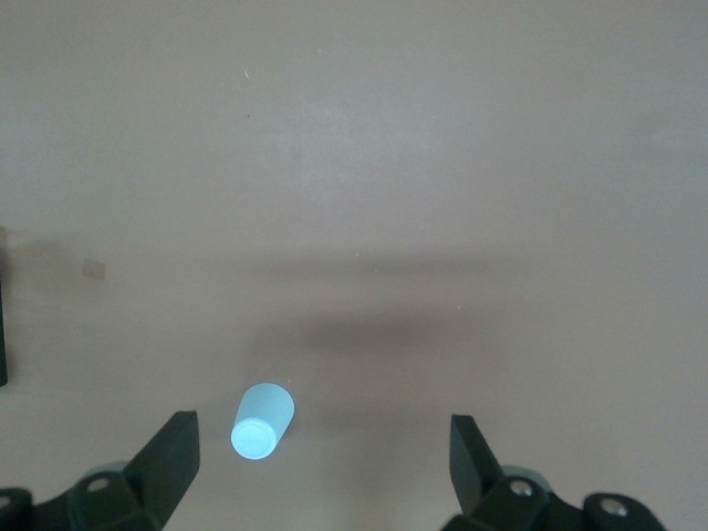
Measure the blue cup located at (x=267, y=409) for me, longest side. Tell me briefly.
The physical length of the blue cup located at (x=267, y=409) comes to roughly 0.102 m.
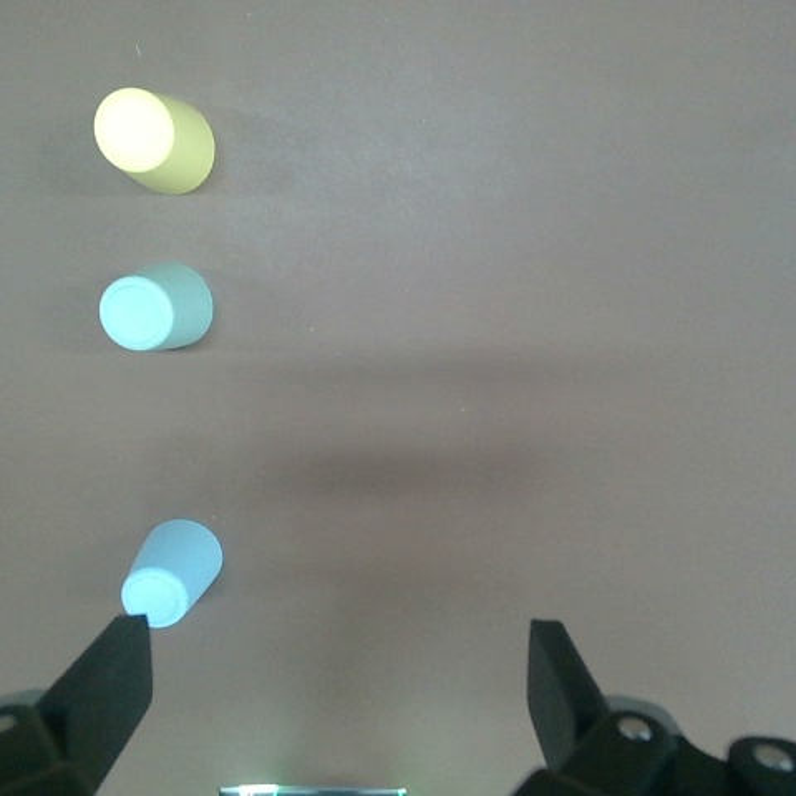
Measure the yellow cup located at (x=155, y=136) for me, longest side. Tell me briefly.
The physical length of the yellow cup located at (x=155, y=136) comes to roughly 0.096 m.
